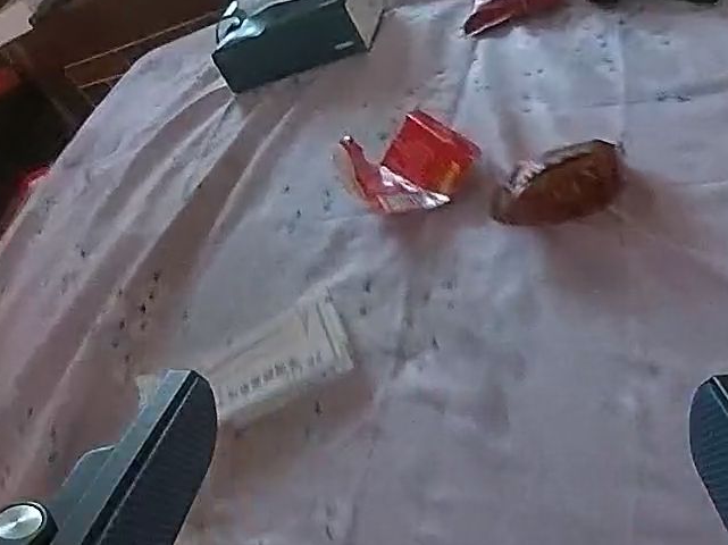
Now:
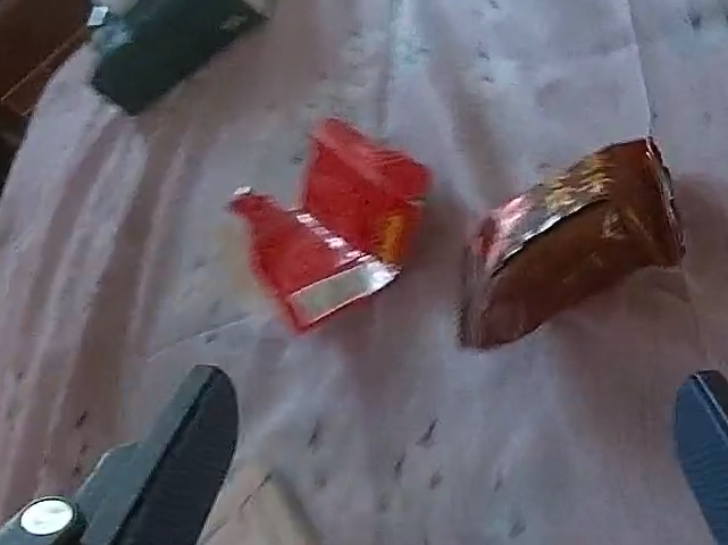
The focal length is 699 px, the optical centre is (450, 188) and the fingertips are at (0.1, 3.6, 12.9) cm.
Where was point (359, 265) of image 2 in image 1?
[421, 193]
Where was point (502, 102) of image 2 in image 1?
[533, 123]
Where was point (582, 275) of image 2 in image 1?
[564, 196]
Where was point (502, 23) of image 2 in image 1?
[542, 81]
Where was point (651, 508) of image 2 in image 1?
[586, 325]
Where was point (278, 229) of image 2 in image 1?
[370, 164]
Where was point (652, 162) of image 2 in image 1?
[616, 154]
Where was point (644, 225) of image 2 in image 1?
[605, 177]
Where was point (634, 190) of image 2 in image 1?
[605, 154]
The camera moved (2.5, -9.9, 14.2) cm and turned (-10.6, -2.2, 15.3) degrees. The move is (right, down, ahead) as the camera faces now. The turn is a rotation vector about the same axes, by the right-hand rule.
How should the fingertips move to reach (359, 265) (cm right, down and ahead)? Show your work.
In image 1: (421, 193)
Lens distortion: small
Without the rotation = (421, 193) rotated by (10.6, 2.2, -15.3) degrees = (432, 68)
Parallax in y = 68 - 265 = -197 px
Pixels from centre = 68 - 188 = -120 px
Depth = (focal length * move down - pixels from centre * move ahead) / parallax = (699 * (-9.9) - (-120) * 14.2) / (-197) = (-6920.1 - (-1704)) / (-197) = -5216.1 / (-197) = 26.5 cm
Right of the camera = (x - centre x) * depth / focal length = (359 - 450) * 26.5 / 699 = -3.4 cm
Down from the camera = (y - centre y) * depth / focal length = (265 - 188) * 26.5 / 699 = 2.9 cm
Offset = (right, down, depth) - fingertips = (-3.4, 2.9, 26.5) - (0.1, 3.6, 12.9) = (-3.5, -0.7, 13.6) cm
Between the fingers? no
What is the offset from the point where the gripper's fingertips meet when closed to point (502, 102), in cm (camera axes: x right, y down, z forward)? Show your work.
In image 1: (533, 123)
Lens distortion: small
Without the rotation = (533, 123) rotated by (10.6, 2.2, -15.3) degrees = (525, -35)
Parallax in y = -35 - 102 = -137 px
Pixels from centre = -35 - 188 = -223 px
Depth = (focal length * move down - pixels from centre * move ahead) / parallax = (699 * (-9.9) - (-223) * 14.2) / (-137) = (-6920.1 - (-3166.6)) / (-137) = -3753.5 / (-137) = 27.4 cm
Right of the camera = (x - centre x) * depth / focal length = (502 - 450) * 27.4 / 699 = 2.0 cm
Down from the camera = (y - centre y) * depth / focal length = (102 - 188) * 27.4 / 699 = -3.4 cm
Offset = (right, down, depth) - fingertips = (2.0, -3.4, 27.4) - (0.1, 3.6, 12.9) = (1.9, -7.0, 14.5) cm
Between the fingers? no
